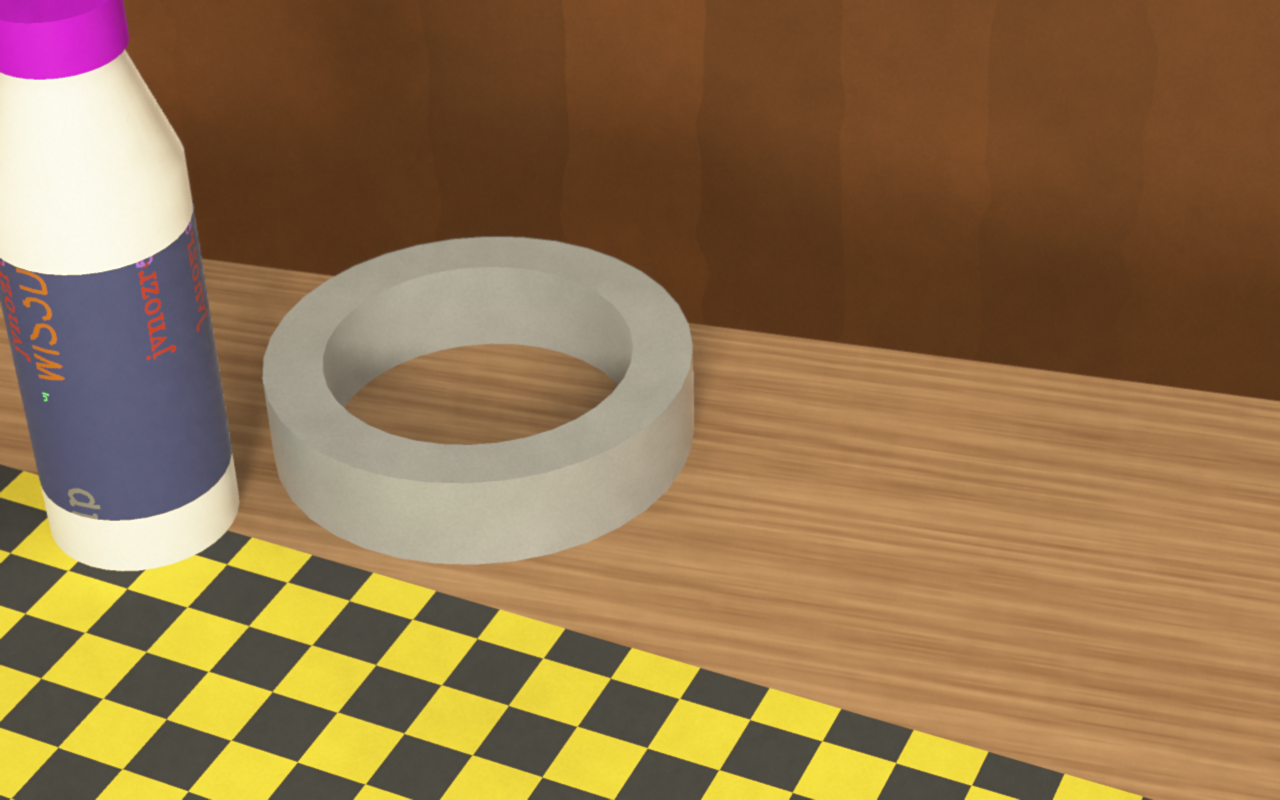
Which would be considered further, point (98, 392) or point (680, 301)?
point (680, 301)

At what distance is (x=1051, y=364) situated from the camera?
0.914 metres

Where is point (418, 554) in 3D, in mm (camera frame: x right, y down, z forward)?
(-52, 36, 576)

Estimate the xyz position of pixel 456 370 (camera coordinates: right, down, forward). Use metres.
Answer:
(-0.048, -0.008, 0.639)

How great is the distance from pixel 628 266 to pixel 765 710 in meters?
0.146

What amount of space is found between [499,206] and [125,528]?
39.1 cm

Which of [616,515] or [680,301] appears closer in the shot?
[616,515]

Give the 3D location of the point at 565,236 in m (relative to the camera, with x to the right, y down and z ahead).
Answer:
(-0.028, -0.062, 0.941)

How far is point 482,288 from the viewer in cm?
63.8

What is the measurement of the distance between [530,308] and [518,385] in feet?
0.070

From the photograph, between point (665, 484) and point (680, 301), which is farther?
point (680, 301)

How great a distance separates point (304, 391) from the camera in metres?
0.592

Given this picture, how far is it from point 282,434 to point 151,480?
3.6cm

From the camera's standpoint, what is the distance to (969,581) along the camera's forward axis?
22.25 inches

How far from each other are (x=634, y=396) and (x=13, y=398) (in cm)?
16.7

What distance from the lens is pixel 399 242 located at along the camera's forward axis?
3.163 feet

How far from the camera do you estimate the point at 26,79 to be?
512 millimetres

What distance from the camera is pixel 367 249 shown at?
0.970 m

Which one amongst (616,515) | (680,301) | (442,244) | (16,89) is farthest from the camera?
(680,301)

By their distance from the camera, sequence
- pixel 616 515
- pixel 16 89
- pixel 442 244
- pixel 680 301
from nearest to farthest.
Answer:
pixel 16 89 → pixel 616 515 → pixel 442 244 → pixel 680 301

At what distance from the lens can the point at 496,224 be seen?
3.105ft

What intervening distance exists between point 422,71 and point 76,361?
0.392 meters

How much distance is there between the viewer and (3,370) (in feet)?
2.117
